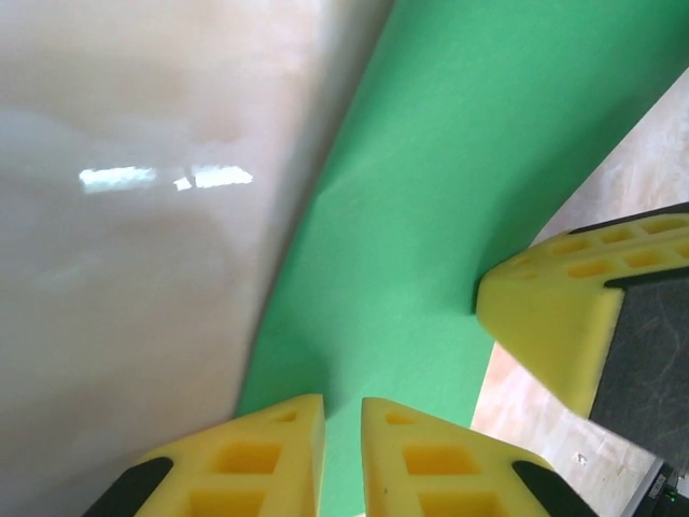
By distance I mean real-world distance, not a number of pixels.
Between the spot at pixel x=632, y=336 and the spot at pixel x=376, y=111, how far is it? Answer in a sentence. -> The estimated distance from the spot at pixel x=632, y=336 to the spot at pixel x=376, y=111 is 6.8 centimeters.
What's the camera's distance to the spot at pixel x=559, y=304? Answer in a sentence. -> The camera depth at the spot at pixel x=559, y=304 is 9.1 centimeters.
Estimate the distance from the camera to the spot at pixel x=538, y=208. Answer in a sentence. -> The distance from the camera to the spot at pixel x=538, y=208 is 13.9 centimeters.
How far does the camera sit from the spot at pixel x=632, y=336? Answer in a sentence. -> As far as I can tell, the spot at pixel x=632, y=336 is 8.3 centimeters from the camera.
